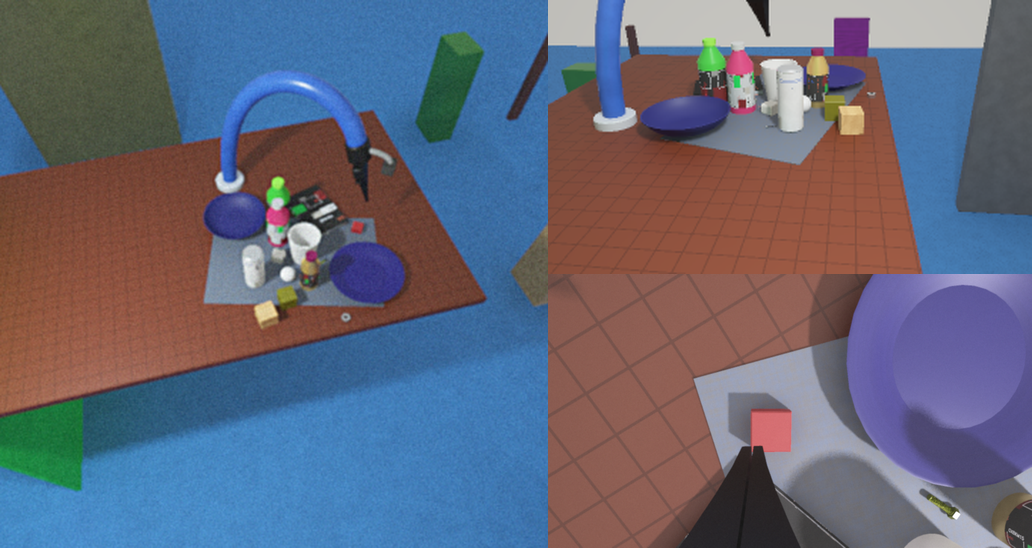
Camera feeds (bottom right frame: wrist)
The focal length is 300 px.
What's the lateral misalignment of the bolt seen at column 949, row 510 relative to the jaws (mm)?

159 mm right.

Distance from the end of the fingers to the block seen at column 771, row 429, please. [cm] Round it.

10 cm.

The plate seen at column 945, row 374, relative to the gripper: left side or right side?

Right.

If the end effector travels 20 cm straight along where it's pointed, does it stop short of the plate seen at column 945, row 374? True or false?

False.

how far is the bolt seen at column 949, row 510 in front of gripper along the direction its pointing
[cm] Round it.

9 cm.

